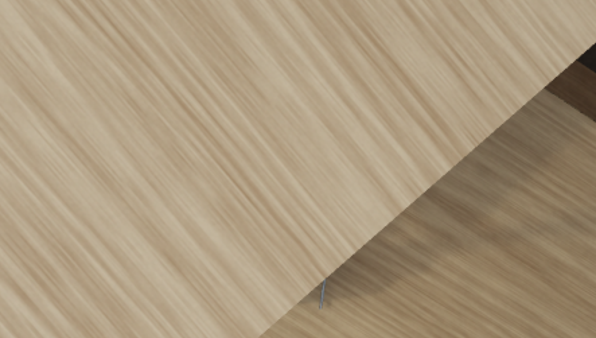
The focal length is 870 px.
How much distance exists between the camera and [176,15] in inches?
9.06

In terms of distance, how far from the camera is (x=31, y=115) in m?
0.23

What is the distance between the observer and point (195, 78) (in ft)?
0.75

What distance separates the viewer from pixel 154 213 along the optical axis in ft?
0.74

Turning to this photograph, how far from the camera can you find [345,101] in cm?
23.2

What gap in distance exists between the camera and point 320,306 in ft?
3.00

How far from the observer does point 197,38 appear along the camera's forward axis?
23.0 cm

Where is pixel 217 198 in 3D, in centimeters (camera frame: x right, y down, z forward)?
(-2.1, 0.8, 22.8)

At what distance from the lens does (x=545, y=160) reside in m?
0.95

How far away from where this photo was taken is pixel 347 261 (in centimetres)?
93.0

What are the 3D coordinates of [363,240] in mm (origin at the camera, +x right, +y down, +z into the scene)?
(17, 19, 230)

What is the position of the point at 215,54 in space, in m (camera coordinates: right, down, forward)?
(-0.022, -0.030, 0.230)
